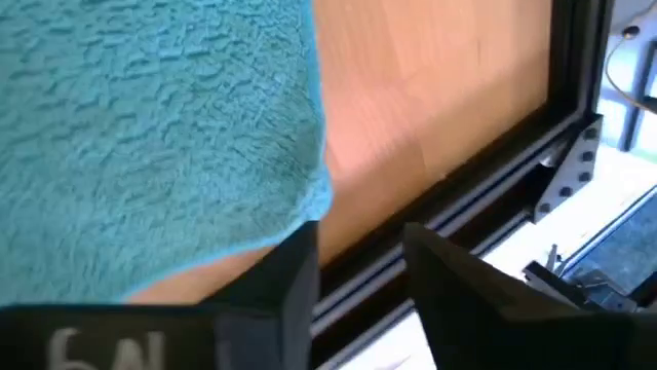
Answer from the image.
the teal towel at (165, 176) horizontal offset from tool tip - 0.073 m to the left
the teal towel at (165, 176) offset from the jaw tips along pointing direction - 0.026 m
